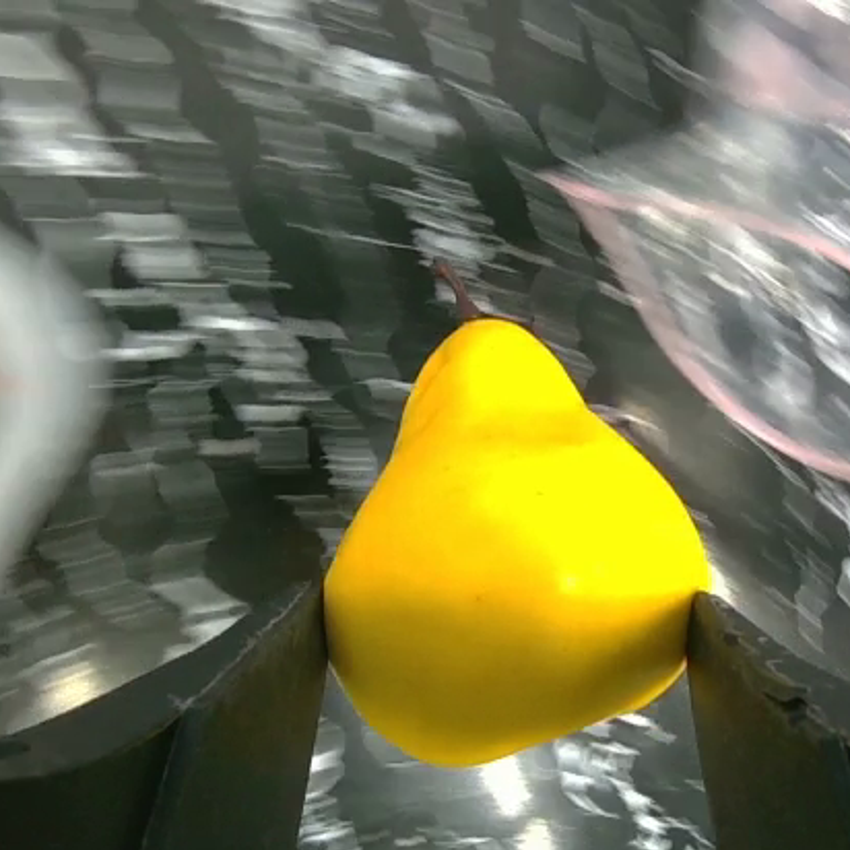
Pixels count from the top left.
The TCP must translate sideways to align with the yellow fruit seen at (520,568), by 2 millimeters to the right.
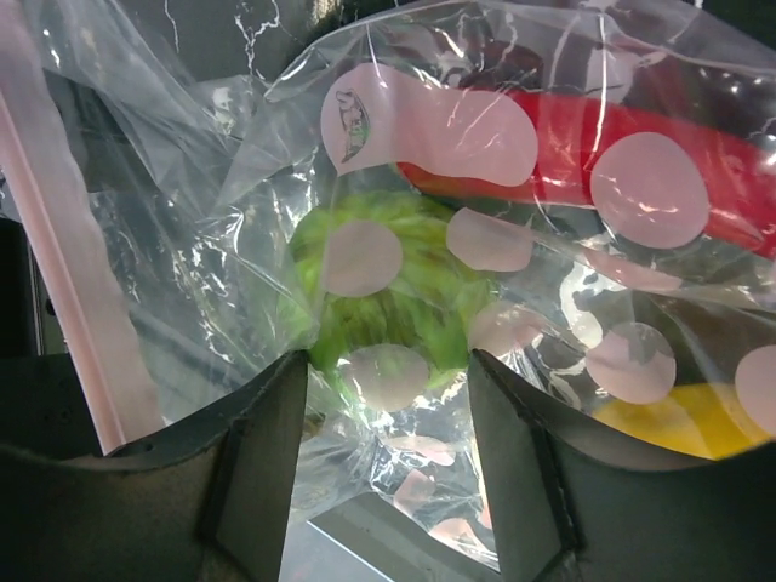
The TCP must translate sideways to align with the yellow fruit, by 86 millimeters to the right.
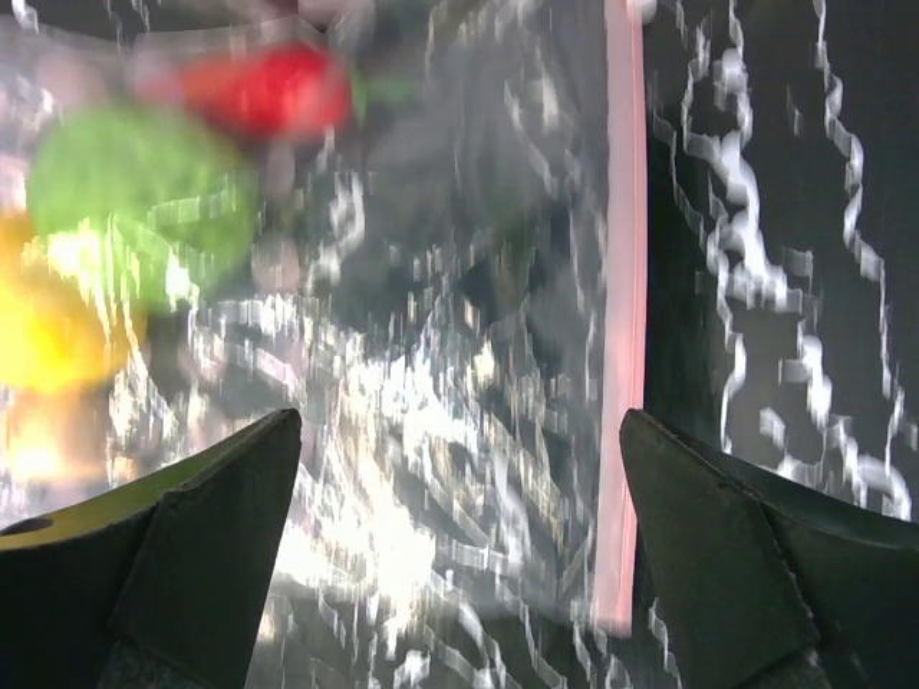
The TCP must translate sideways to align with the yellow fruit seen at (62,343), by 153 millimeters to the left.
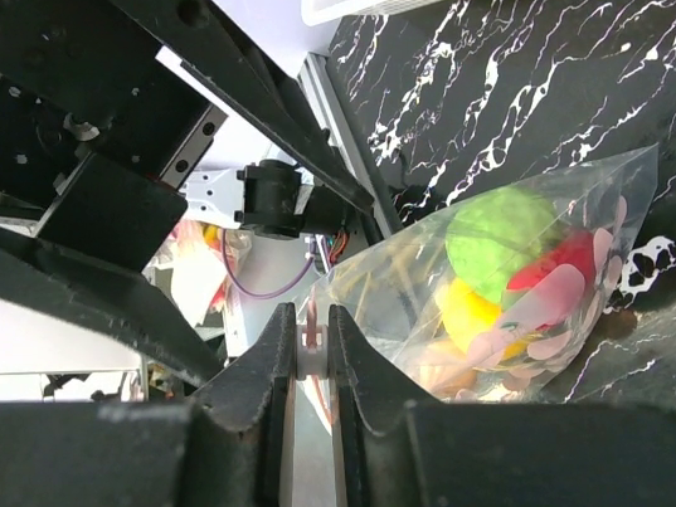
The TCP must translate sideways to align with the green fruit, by 115 millimeters to the right.
